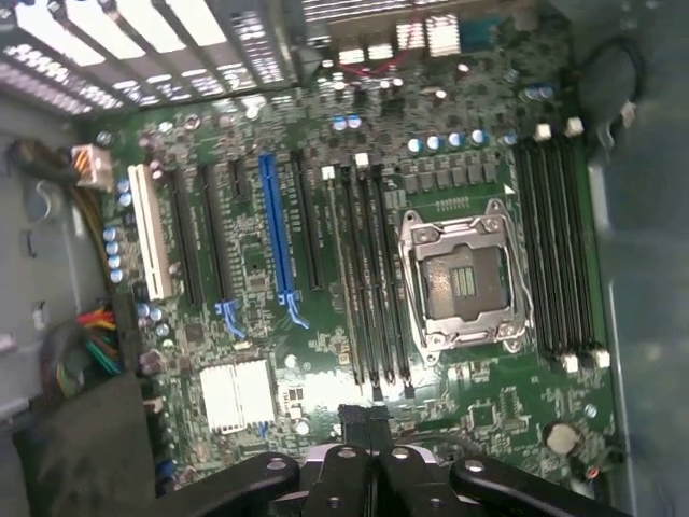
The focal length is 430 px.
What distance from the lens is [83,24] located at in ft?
0.58

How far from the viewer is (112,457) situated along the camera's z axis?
225mm

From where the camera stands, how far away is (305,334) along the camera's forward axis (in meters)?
0.28

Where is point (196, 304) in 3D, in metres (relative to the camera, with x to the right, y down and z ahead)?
(-0.096, 0.027, 0.277)

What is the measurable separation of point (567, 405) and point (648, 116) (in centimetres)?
18.5

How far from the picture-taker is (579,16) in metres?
0.22

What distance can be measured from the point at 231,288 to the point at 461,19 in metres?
0.22

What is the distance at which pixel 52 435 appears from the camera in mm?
188

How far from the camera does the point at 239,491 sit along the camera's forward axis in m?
0.08

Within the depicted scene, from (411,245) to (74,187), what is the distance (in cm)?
21.6

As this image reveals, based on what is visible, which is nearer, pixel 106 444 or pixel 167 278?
pixel 106 444

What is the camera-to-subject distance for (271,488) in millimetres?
87

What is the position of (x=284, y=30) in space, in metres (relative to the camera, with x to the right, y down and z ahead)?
(-0.031, -0.122, 0.220)

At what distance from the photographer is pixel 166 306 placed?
284 mm

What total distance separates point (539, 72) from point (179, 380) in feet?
1.03

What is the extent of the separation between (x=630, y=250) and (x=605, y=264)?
0.03 m

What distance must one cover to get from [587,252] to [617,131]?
0.08 m

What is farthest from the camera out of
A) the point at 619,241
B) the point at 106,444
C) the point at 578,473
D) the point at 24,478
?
the point at 578,473

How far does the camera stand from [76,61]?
206 mm

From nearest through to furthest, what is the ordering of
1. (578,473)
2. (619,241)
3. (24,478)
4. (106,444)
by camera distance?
(24,478)
(106,444)
(619,241)
(578,473)

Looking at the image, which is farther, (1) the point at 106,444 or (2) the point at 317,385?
(2) the point at 317,385

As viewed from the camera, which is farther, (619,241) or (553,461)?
(553,461)

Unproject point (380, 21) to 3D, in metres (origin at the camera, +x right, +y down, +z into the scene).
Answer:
(0.021, -0.141, 0.244)
